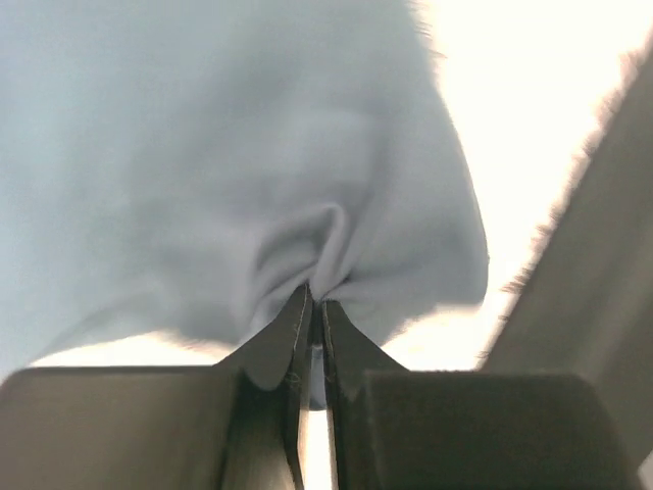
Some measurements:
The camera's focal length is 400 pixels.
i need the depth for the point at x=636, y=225 0.165 meters
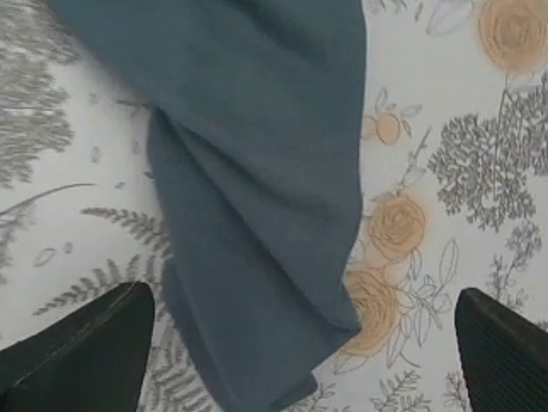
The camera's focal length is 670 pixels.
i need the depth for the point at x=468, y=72 0.293 meters
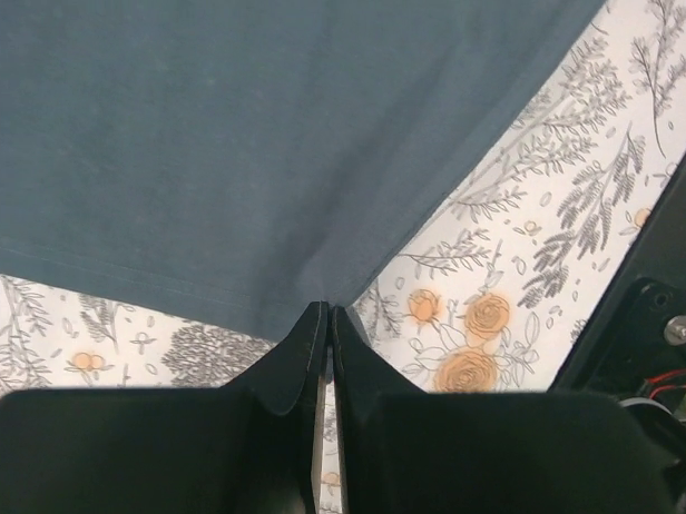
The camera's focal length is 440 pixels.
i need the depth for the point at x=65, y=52 0.194 meters
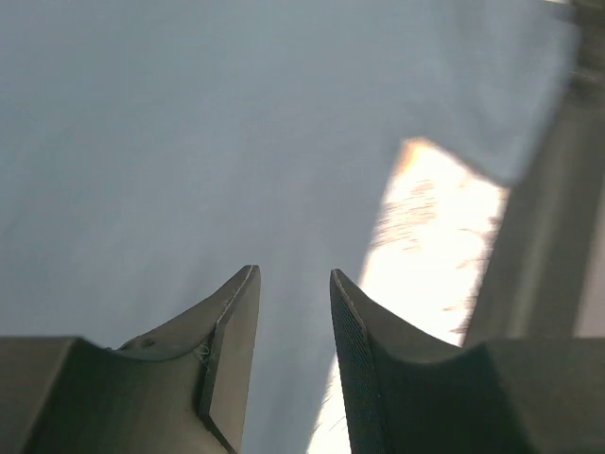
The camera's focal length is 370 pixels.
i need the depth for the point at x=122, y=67 0.261 meters
